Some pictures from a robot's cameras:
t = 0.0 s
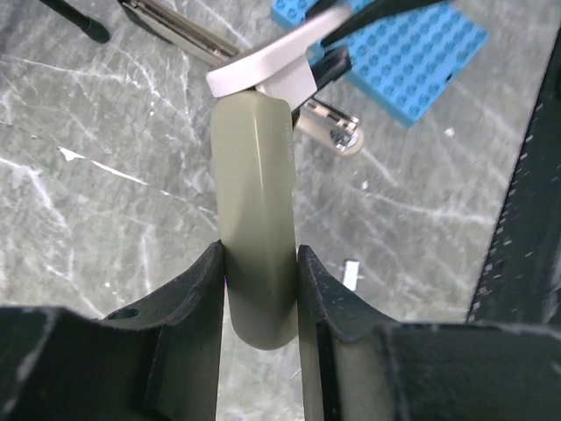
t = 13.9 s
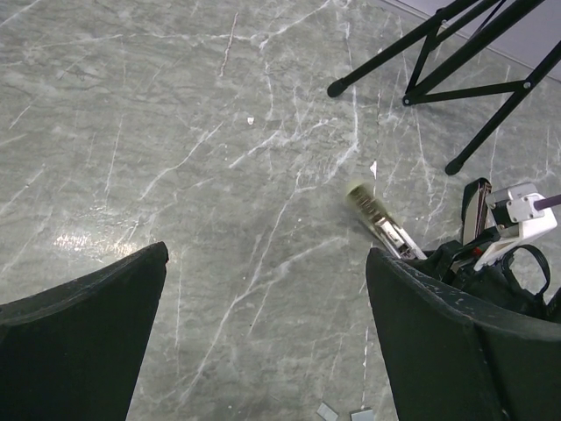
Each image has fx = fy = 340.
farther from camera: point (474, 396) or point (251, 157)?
Point (251, 157)
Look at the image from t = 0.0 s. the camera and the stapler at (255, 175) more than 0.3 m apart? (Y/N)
N
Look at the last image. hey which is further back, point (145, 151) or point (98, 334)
Point (145, 151)
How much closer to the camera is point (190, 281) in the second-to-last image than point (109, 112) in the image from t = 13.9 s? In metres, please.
0.266 m
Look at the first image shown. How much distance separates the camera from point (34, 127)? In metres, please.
Approx. 0.344 m
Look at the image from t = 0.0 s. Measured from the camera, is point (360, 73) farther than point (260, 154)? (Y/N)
Y
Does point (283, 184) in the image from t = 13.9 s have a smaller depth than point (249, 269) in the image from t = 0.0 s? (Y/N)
N
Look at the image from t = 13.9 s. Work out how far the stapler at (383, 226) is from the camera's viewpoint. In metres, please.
Approx. 0.419 m
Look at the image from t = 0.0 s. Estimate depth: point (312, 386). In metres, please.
Approx. 0.091 m
